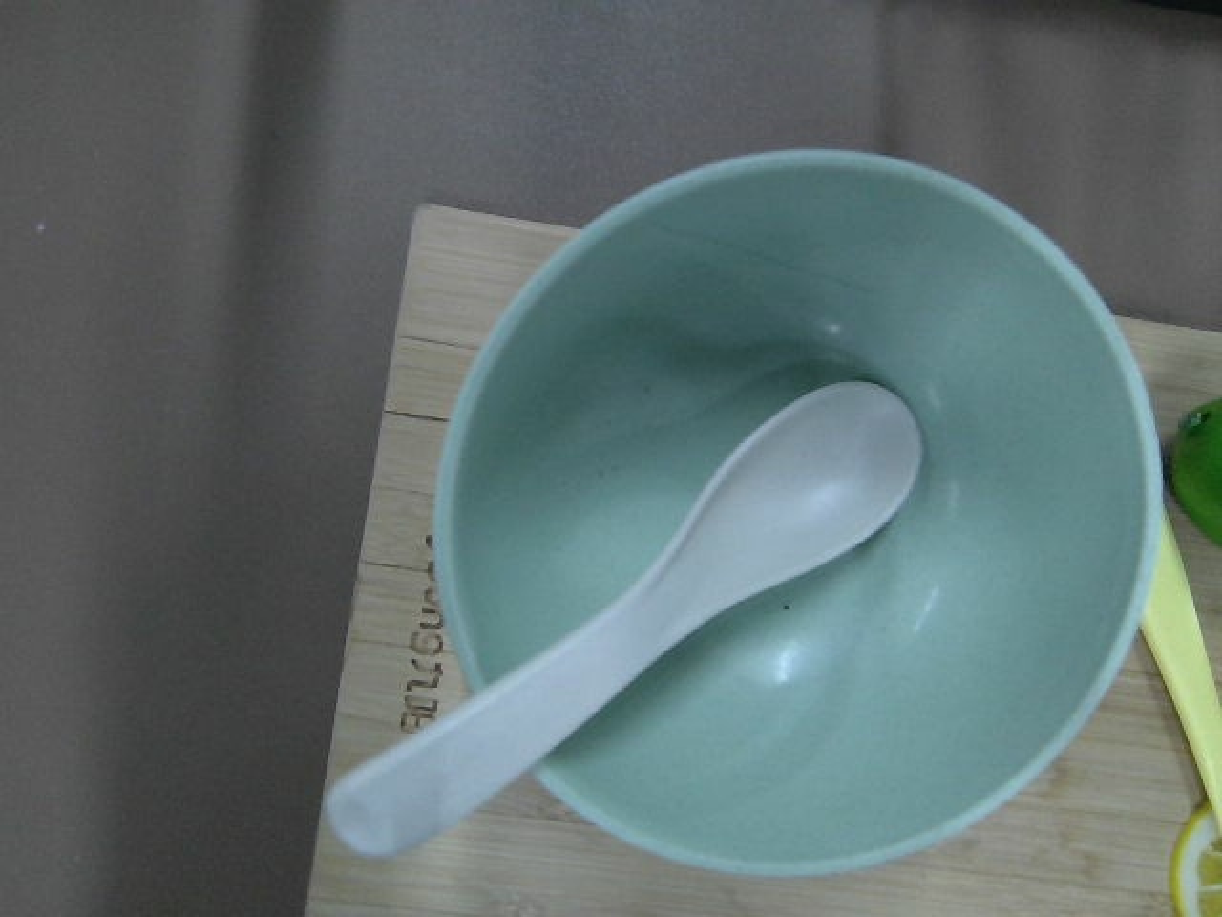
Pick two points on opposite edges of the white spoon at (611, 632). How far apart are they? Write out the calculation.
True size ≈ 14.7 cm
Endpoints: (339, 837), (908, 411)
Size in pixels = sqrt((908 - 339)^2 + (837 - 411)^2) = 711 px
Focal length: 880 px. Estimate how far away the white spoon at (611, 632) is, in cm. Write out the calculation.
Distance = focal length * true size / size in pixels = 880 * 14.7 / 711 = 18.2 cm
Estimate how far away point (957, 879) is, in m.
0.268
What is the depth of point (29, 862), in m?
0.260
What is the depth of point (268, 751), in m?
0.266
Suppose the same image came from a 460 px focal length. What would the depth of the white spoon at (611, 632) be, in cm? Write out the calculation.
Distance = focal length * true size / size in pixels = 460 * 14.7 / 711 = 9.5 cm
